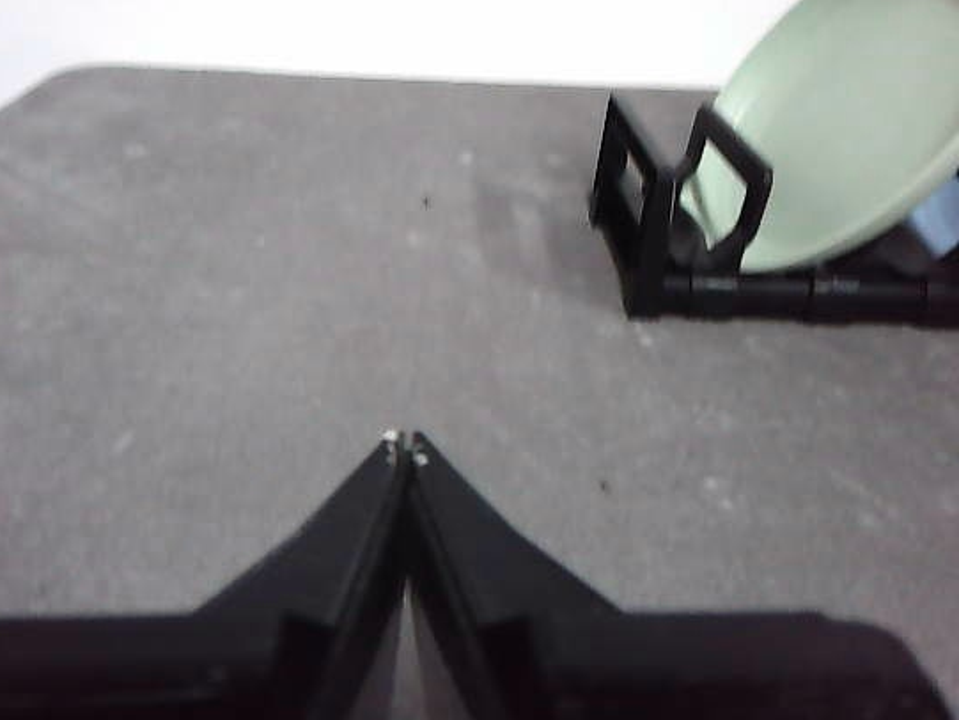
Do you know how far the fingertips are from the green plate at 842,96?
About 0.405 m straight-line.
